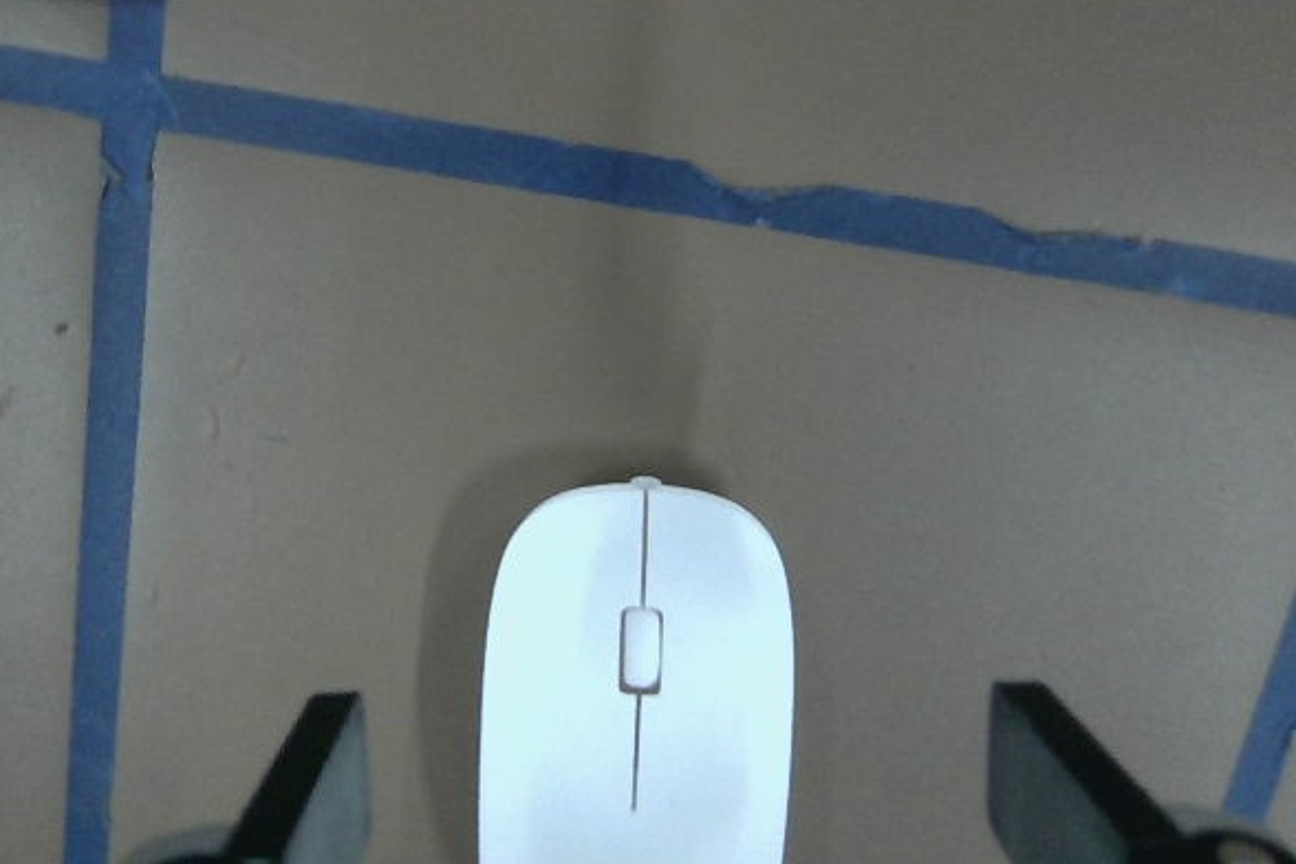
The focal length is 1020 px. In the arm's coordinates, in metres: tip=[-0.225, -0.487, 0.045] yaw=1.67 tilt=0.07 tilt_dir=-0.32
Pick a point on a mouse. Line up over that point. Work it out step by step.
Mouse: pixel (638, 655)
Where the gripper would land: (667, 650)
Error right in the image ≈ -0.005 m
Error up in the image ≈ -0.001 m
Image right, in the arm's axes = (cos(yaw), sin(yaw)) = (cos(1.67), sin(1.67)) = (-0.099, 0.995)
Image up, in the arm's axes = (-sin(yaw), cos(yaw)) = (-0.995, -0.099)
Move = error right × image right + error up × image up = -0.005 × (-0.099, 0.995) + (-0.001) × (-0.995, -0.099) = (0.001, -0.005) m
Target = tip + move = (-0.225, -0.487) + (0.001, -0.005) = (-0.224, -0.492) m
Length of the move = √(0.001² + (-0.005)²) = 0.005 m
Lined up to begin with (within 0.02 m)? 0.005 < 0.02, so yes
